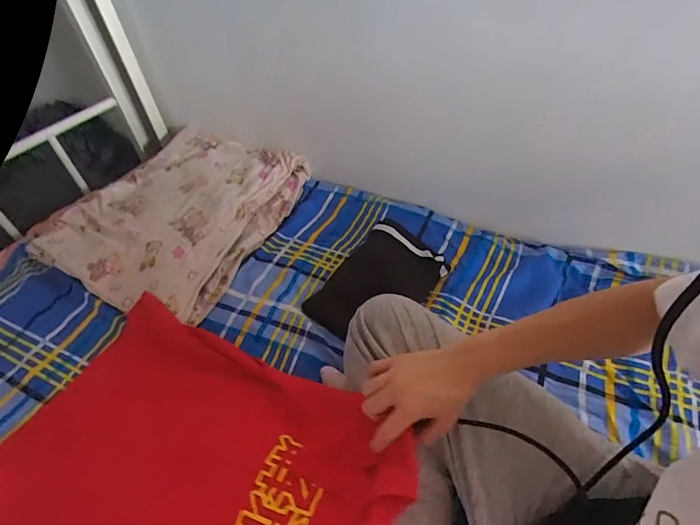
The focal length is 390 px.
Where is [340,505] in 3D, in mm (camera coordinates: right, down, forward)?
(-10, 268, 433)

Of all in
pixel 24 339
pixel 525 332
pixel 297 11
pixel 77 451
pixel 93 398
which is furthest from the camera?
pixel 24 339

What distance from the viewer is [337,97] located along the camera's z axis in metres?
0.62

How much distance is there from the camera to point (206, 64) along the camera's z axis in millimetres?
892

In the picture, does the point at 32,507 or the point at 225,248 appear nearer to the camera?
the point at 32,507

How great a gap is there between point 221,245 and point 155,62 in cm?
53.7

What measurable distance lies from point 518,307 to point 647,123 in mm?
330

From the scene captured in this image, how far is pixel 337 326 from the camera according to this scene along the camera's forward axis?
0.73 metres

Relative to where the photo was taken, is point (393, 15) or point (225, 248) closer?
point (393, 15)

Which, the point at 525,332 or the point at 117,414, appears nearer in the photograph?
the point at 525,332

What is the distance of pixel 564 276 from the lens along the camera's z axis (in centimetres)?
71.2

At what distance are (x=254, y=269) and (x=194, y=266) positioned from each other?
117 millimetres

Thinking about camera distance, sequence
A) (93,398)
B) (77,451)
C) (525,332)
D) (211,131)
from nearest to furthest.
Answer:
(525,332) < (77,451) < (93,398) < (211,131)

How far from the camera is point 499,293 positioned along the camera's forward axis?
2.334 ft

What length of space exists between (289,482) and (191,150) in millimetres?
859

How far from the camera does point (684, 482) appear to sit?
269 mm

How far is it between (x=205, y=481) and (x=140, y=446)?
12.1cm

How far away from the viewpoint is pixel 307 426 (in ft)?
1.77

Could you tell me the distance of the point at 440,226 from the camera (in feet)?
2.74

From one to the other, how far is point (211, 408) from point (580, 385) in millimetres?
563

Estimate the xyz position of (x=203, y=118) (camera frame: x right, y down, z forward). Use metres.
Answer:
(-0.394, -0.389, 1.056)

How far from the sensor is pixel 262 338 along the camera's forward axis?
0.70 meters

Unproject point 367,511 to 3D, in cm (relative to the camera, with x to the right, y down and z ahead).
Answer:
(1.8, 25.7, 40.5)
